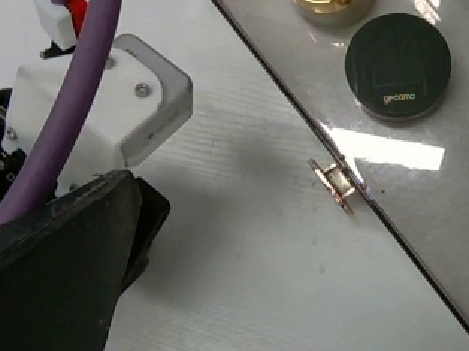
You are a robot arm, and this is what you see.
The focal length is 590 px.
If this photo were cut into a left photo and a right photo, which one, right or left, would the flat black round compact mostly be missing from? left
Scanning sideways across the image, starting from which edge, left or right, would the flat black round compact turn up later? left
